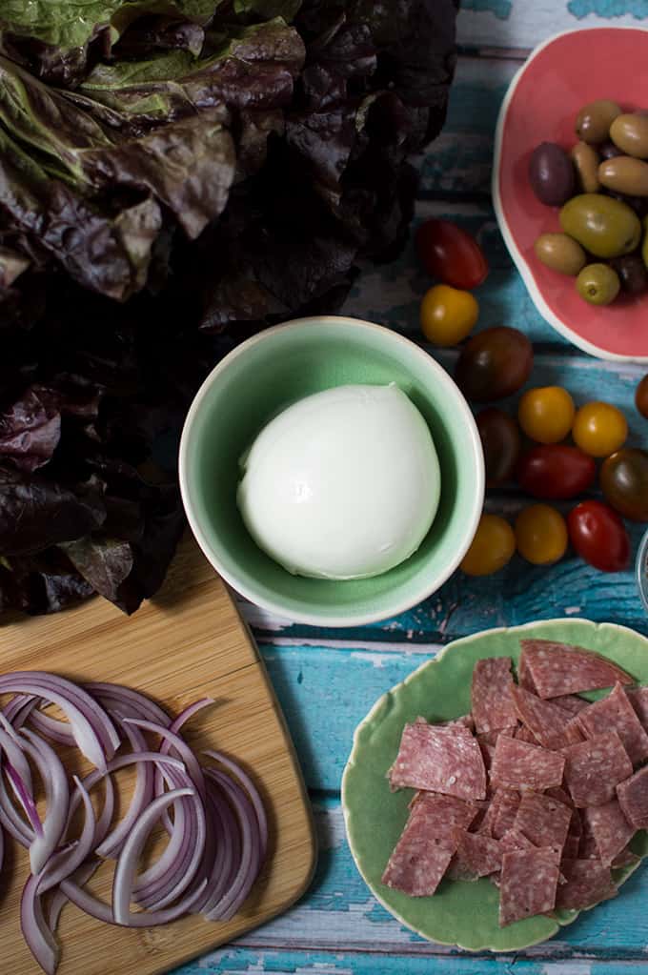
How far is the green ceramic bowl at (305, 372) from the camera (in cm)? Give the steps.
Opposite edges: (330, 316), (330, 628)
True span ~ 12.0 cm
Apparent span = 628 - 316 = 312 px
Focal length ~ 1590 px
Depth = focal length * true span / apparent span = 1590 * 12.0 / 312 = 61.2 cm
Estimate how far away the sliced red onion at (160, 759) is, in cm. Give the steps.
Opposite edges: (139, 718), (201, 796)
True span ~ 4.1 cm
Apparent span = sqrt((201 - 139)**2 + (796 - 718)**2) = 100 px
Depth = focal length * true span / apparent span = 1590 * 4.1 / 100 = 65.2 cm
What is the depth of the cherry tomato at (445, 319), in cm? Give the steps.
Opposite edges: (446, 284), (446, 347)
True span ~ 2.6 cm
Apparent span = 347 - 284 = 63 px
Depth = focal length * true span / apparent span = 1590 * 2.6 / 63 = 65.6 cm
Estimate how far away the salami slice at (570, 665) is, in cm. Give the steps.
Opposite edges: (527, 676), (631, 677)
True span ~ 4.3 cm
Apparent span = sqrt((631 - 527)**2 + (677 - 676)**2) = 104 px
Depth = focal length * true span / apparent span = 1590 * 4.3 / 104 = 65.7 cm
